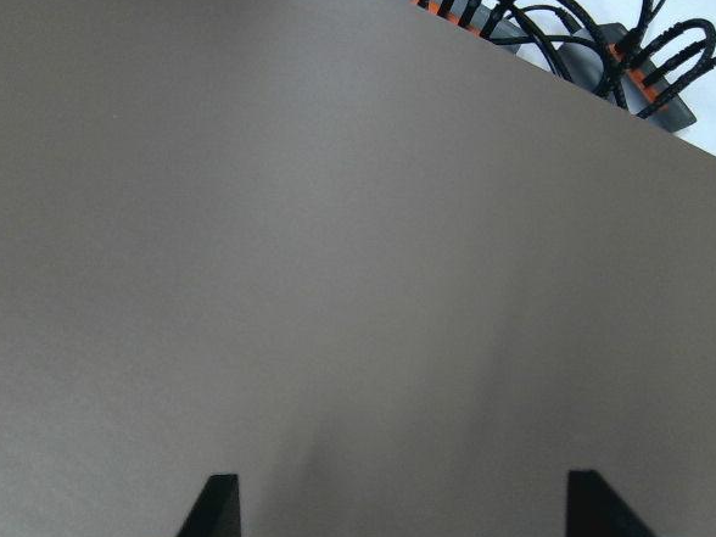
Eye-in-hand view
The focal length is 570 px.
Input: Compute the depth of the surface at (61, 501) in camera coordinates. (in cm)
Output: 19.3 cm
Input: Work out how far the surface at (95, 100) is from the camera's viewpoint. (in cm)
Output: 25.9 cm
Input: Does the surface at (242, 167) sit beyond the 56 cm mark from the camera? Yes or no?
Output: no
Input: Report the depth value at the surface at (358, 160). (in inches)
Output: 10.9 in
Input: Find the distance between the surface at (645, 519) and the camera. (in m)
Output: 0.237 m
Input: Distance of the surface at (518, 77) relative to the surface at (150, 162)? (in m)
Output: 0.200 m
